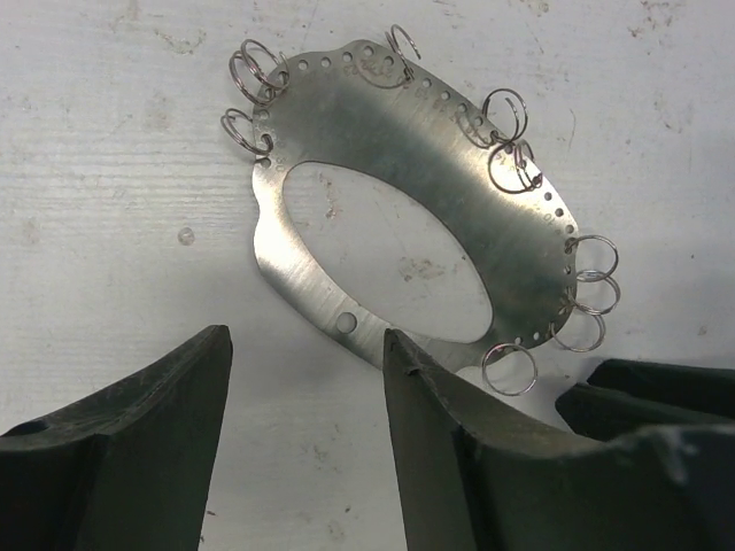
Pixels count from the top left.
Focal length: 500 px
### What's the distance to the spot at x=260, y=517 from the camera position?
20.8 centimeters

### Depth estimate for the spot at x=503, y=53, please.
23.0 centimeters

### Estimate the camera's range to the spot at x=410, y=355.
11.7 centimeters

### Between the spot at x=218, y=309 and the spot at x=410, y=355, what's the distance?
10.9 centimeters

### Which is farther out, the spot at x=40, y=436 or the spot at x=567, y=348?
the spot at x=567, y=348

